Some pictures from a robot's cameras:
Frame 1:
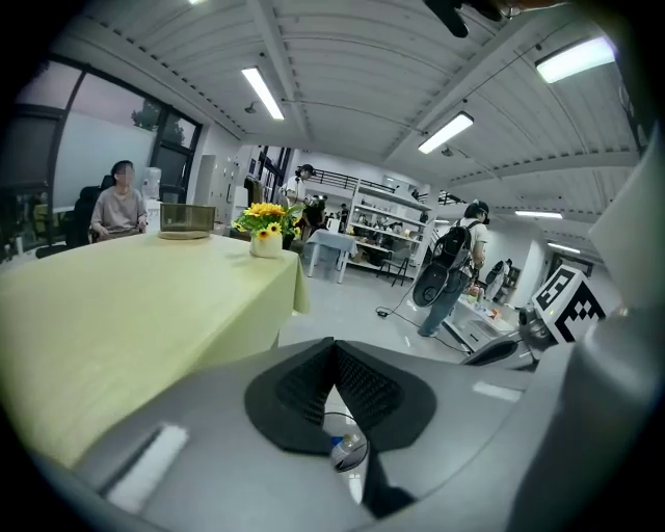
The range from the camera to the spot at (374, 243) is 11.4 ft.
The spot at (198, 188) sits 8.1 ft from the camera.
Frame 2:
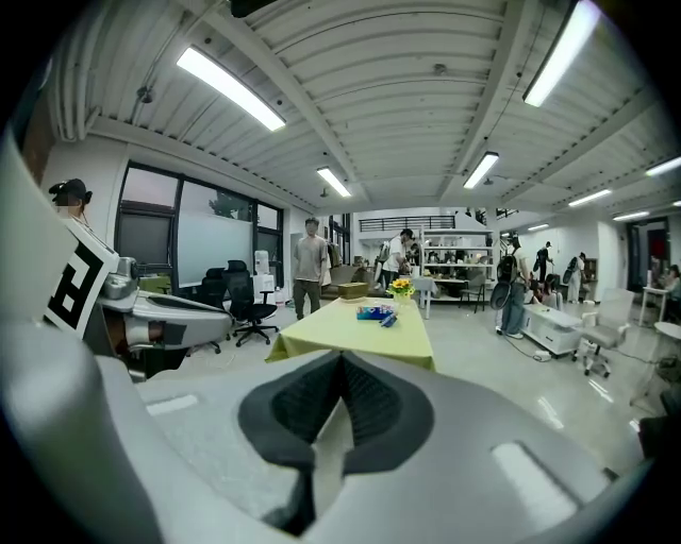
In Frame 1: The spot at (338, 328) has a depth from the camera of 4.6 ft.
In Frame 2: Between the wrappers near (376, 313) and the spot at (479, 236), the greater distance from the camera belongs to the spot at (479, 236).
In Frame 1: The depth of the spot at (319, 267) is 10.3 ft.
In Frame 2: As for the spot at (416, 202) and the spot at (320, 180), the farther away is the spot at (416, 202).
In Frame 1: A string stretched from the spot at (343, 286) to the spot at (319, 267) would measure 2.7 ft.
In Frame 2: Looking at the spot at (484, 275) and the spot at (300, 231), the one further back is the spot at (300, 231).
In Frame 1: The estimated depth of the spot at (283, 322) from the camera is 1.6 ft.
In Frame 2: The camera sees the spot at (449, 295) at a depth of 11.8 ft.
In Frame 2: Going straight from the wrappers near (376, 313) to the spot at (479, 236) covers 14.8 ft.
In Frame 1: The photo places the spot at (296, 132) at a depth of 10.2 ft.
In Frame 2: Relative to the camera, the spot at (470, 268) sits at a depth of 10.9 ft.
